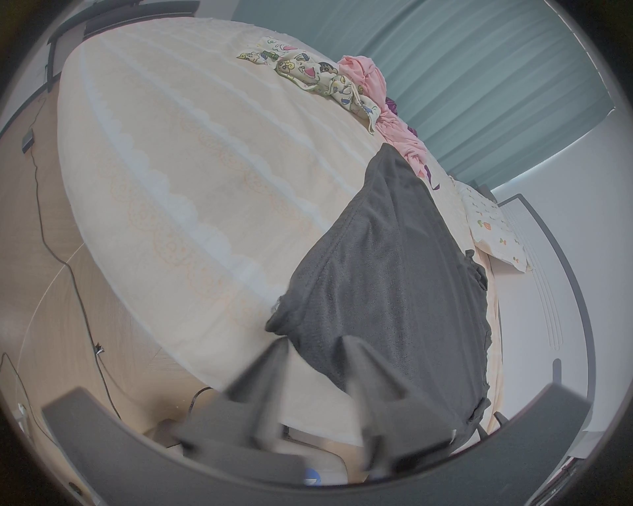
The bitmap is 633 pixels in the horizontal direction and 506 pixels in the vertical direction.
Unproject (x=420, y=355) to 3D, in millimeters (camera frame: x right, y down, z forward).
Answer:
(102, 100, 136)

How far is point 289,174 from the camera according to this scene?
15.0 cm

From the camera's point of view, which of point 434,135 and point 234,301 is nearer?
point 234,301

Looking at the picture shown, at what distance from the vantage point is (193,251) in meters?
0.086

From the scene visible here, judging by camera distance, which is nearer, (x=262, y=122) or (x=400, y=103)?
(x=262, y=122)

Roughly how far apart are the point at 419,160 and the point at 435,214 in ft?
0.513

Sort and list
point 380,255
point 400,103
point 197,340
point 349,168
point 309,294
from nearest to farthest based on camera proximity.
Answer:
point 197,340
point 309,294
point 380,255
point 349,168
point 400,103

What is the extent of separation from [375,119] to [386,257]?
34.0cm

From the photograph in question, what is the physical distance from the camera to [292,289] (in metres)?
0.108

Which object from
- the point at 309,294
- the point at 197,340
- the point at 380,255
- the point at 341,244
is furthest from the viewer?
the point at 380,255

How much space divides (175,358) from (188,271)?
5.6 centimetres

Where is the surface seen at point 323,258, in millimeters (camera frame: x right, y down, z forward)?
(6, 3, 126)

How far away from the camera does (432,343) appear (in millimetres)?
159

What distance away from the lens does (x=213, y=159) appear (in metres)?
0.111

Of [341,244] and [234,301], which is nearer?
[234,301]

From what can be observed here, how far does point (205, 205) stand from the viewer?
0.098m

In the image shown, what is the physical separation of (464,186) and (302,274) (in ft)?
4.331

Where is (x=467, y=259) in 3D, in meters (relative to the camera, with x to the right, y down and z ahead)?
(0.432, 0.018, 0.388)

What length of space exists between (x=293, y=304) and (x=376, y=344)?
0.076 metres

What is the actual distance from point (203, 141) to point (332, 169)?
139 mm

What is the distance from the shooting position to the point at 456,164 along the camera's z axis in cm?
114.9

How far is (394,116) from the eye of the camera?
348mm

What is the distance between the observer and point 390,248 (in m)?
0.172
